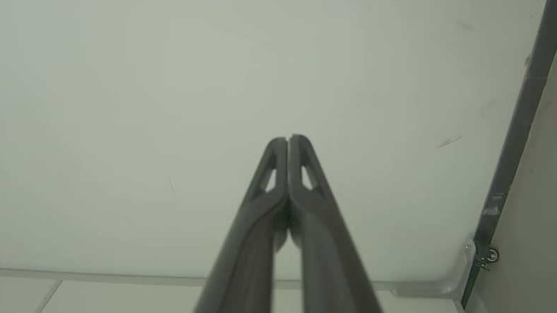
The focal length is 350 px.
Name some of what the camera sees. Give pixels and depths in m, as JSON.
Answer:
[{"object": "small caster", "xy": [489, 255], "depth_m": 0.942}]

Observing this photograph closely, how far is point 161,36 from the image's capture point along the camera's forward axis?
703 mm

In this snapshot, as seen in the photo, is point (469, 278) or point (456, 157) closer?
point (456, 157)

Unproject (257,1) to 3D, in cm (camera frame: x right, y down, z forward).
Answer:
(-4.1, -30.4, 66.2)

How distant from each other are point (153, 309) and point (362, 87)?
2.746 feet

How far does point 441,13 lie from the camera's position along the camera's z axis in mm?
668

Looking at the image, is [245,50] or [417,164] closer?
[245,50]

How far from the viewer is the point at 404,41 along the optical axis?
0.699 metres

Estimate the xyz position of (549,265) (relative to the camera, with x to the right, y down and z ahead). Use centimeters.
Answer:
(57.3, 23.1, 74.9)

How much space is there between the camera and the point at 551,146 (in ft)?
2.385

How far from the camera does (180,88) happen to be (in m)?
0.765

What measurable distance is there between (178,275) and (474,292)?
34.89 inches

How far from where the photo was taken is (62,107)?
2.610 feet

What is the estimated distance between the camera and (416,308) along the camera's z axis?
101.5 centimetres

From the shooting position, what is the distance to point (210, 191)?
3.007ft

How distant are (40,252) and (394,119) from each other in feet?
3.618

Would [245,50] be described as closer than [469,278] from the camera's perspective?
Yes

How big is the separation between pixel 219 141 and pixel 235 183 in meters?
0.127
